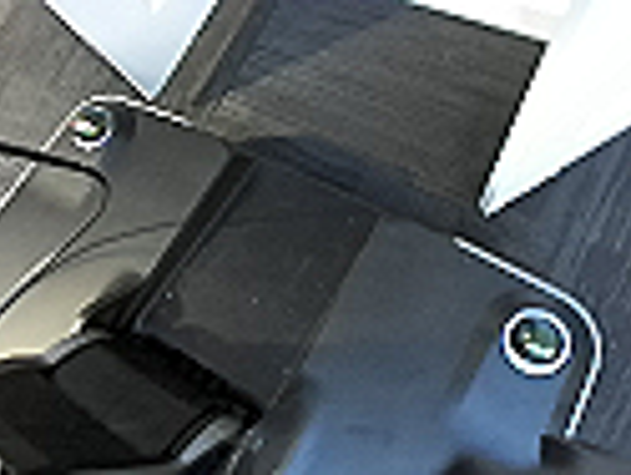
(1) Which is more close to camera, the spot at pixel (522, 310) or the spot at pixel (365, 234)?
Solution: the spot at pixel (522, 310)
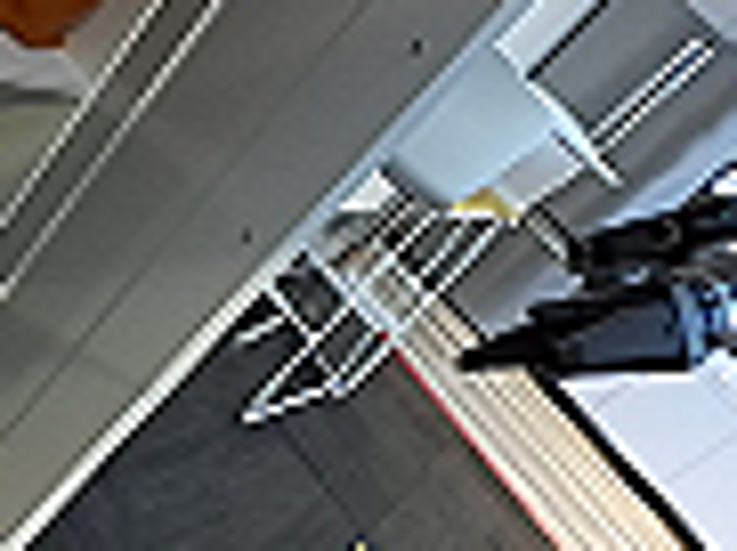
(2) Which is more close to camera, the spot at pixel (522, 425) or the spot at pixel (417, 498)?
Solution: the spot at pixel (417, 498)
